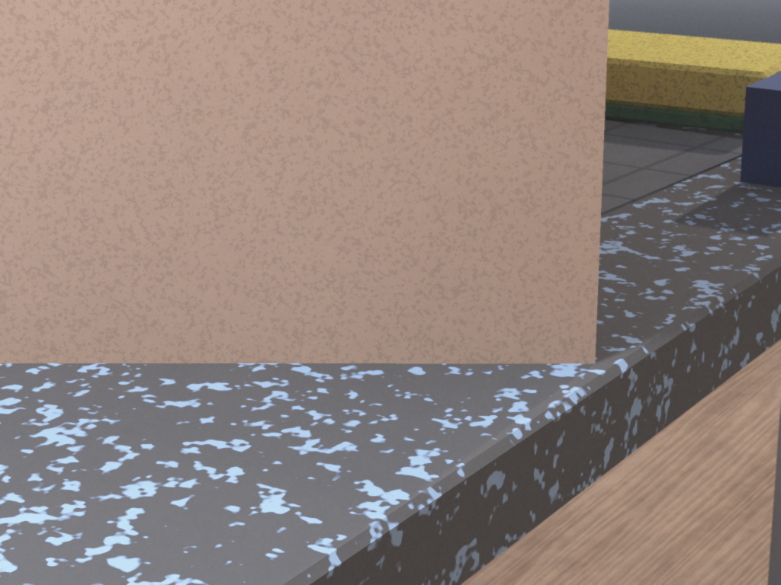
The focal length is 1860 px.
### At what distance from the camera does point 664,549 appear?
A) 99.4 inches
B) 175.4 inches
A) 99.4 inches

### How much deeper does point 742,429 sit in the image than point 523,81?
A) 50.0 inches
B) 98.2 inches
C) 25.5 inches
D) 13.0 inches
B) 98.2 inches

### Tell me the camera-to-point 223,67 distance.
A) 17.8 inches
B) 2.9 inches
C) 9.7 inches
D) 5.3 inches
A) 17.8 inches

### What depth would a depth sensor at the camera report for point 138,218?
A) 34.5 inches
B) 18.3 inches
B) 18.3 inches

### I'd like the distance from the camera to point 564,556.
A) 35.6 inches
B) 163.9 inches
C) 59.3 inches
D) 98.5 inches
D) 98.5 inches

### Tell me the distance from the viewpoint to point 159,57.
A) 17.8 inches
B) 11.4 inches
A) 17.8 inches

